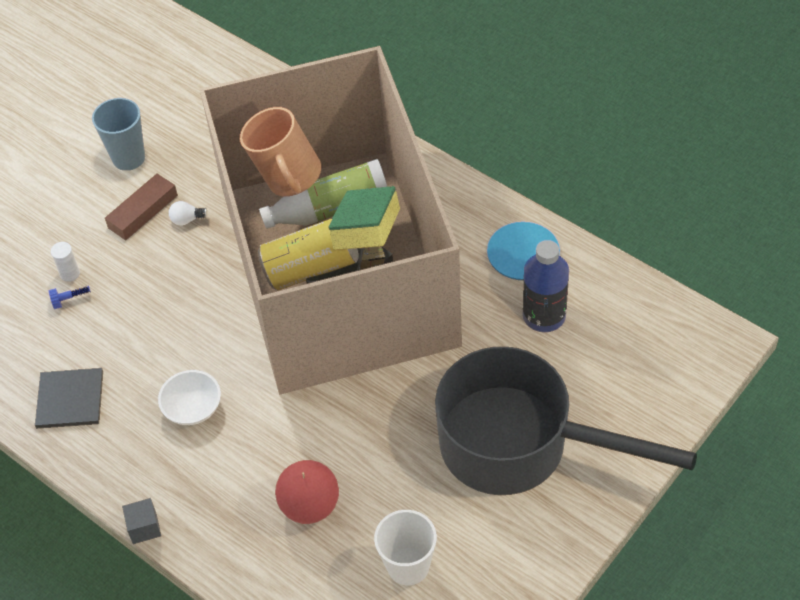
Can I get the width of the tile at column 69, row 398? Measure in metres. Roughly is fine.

around 0.1 m

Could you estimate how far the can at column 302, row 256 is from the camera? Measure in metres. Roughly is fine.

around 1.9 m

